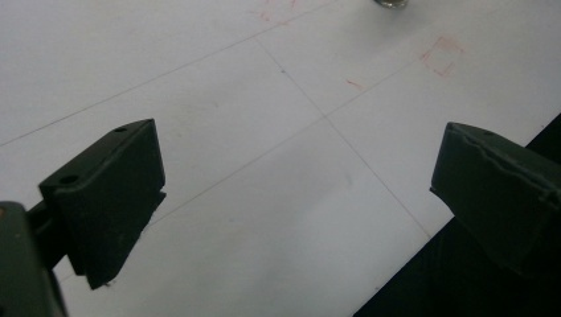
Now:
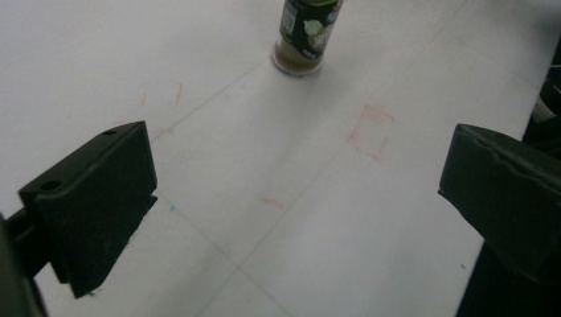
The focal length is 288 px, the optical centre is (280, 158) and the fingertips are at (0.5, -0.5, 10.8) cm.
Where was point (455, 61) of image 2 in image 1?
[535, 17]
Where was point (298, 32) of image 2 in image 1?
out of view
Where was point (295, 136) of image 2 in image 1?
[378, 47]
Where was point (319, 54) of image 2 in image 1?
out of view
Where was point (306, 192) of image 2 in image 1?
[380, 84]
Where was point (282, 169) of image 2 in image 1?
[364, 66]
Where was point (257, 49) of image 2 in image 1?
out of view
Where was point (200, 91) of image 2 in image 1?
[309, 2]
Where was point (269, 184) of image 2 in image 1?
[353, 72]
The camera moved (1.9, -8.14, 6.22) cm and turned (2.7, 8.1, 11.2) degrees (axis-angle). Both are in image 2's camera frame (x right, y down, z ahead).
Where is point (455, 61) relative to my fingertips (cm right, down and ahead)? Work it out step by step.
Match in image 1: (535, 17)
Lens distortion: small
With the camera's turn undone = (535, 17) rotated by (-2.7, -8.1, -11.2) degrees = (440, 9)
Shift in y = 9 - 61 = -52 px
Pixels from centre = 9 - 158 = -149 px
Depth = (focal length × move down - pixels from centre × move ahead) / shift = (288 × (-8.14) - (-149) × 6.22) / (-52) = (-2344.32 - (-926.78)) / (-52) = -1417.54 / (-52) = 27.3 cm
Right of the camera ≈ 16.7 cm
Down from the camera ≈ -9.4 cm
From the fingertips = (right, down, depth) - fingertips = (16.7, -9.4, 27.3) - (0.5, -0.5, 10.8) = (16.2, -8.9, 16.5) cm
Would the fingertips close on that exact spot? no
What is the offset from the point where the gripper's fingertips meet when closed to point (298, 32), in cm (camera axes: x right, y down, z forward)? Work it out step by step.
Match in image 1: out of view, so can't triangulate
Estimated depth ≈ 19.3 cm
Right of the camera = (x - centre x) × depth / focal length = (298 - 280) × 19.3 / 288 = 1.2 cm
Down from the camera = (y - centre y) × depth / focal length = (32 - 158) × 19.3 / 288 = -8.4 cm
From the fingertips = (right, down, depth) - fingertips = (1.2, -8.4, 19.3) - (0.5, -0.5, 10.8) = (0.7, -7.9, 8.5) cm
Would the fingertips close on that exact spot? no
